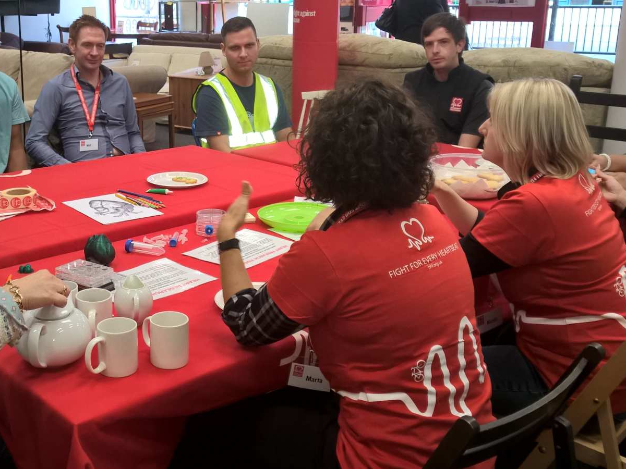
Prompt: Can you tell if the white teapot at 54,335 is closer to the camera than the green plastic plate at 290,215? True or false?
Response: True.

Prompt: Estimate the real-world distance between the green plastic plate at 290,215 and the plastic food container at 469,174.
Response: Around 63.7cm, point to point.

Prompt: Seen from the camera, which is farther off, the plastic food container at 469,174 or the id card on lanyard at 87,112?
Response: Looks like the id card on lanyard.

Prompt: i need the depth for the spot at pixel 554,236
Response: The spot at pixel 554,236 sits about 194.9cm away.

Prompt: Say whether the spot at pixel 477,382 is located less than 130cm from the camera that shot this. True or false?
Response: False.

